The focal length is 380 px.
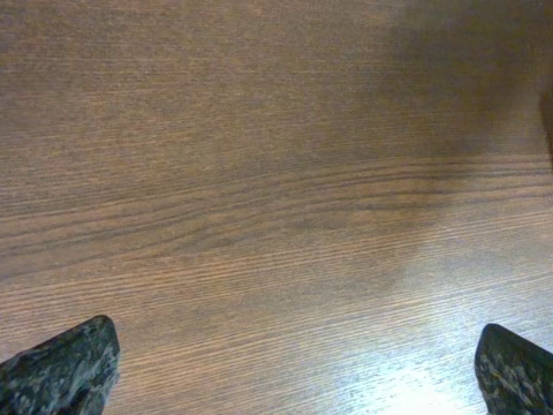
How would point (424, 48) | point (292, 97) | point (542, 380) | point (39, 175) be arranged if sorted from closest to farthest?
point (542, 380), point (39, 175), point (292, 97), point (424, 48)

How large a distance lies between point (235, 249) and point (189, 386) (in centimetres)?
8.6

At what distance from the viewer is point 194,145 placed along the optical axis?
235 millimetres

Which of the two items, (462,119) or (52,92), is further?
(462,119)

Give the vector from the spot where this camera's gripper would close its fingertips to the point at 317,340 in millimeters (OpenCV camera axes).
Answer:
(21, 55, 154)

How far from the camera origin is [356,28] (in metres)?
0.267

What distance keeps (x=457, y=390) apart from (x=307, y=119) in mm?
233

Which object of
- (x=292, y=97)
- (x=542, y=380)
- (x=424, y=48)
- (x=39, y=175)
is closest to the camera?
(x=542, y=380)

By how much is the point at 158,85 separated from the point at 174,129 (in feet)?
0.092

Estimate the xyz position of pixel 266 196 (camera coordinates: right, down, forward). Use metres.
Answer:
(-0.006, -0.007, 0.245)

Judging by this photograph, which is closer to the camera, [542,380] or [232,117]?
[542,380]

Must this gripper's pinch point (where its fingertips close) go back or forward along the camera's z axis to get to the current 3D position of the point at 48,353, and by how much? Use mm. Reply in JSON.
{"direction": "back", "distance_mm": 20}

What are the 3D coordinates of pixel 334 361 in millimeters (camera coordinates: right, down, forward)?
(40, 105, 251)

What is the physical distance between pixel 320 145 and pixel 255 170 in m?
0.049

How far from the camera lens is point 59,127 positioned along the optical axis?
0.715ft

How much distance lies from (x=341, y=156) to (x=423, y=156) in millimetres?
68

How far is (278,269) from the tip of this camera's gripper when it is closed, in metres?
0.150

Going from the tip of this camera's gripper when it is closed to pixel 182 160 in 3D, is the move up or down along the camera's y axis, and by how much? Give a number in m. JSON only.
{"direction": "up", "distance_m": 0.062}

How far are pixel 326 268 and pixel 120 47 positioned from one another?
0.187 m

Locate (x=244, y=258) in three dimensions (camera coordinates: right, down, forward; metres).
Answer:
(-0.020, 0.032, 0.239)

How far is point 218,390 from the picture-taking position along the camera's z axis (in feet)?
0.760

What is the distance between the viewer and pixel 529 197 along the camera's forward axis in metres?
0.301

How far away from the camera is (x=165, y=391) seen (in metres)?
0.224

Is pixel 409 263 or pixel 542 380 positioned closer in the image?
pixel 542 380

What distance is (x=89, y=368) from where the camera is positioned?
84 mm

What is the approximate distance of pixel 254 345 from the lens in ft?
0.782

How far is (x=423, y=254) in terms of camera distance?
10.72 inches
